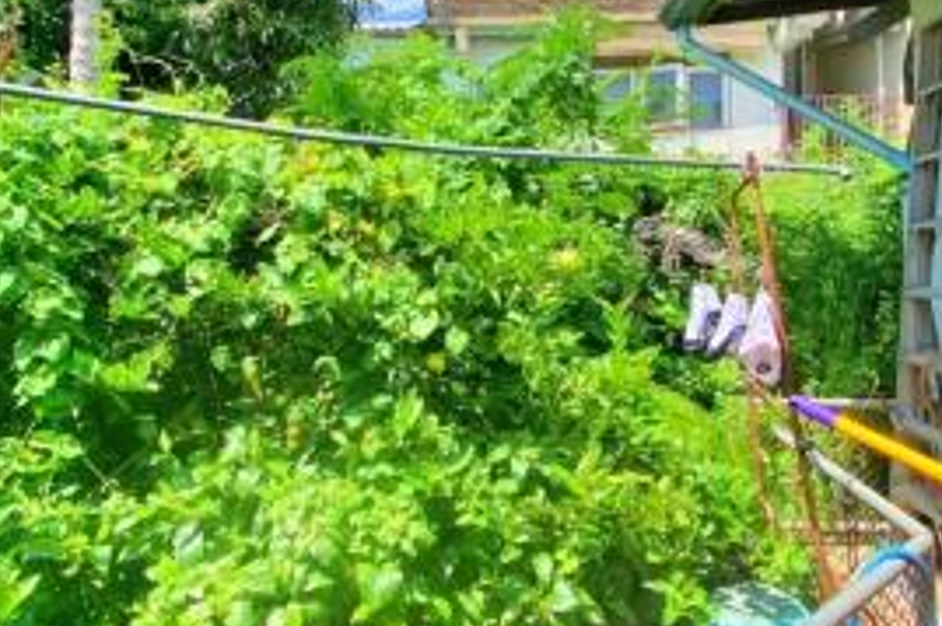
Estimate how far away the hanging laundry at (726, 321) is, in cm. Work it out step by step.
Opposite edges: (740, 293), (715, 356)
Real span ~ 23.4 cm
Span in the image = sqrt((740 - 715)**2 + (356 - 293)**2) = 68 px
Focal length ~ 930 px
Depth = focal length * real span / span in the image = 930 * 23.4 / 68 = 320.0 cm
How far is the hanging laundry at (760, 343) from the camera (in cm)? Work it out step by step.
Opposite edges: (760, 289), (763, 385)
Real span ~ 30.5 cm
Span in the image = sqrt((763 - 760)**2 + (385 - 289)**2) = 96 px
Depth = focal length * real span / span in the image = 930 * 30.5 / 96 = 295.5 cm
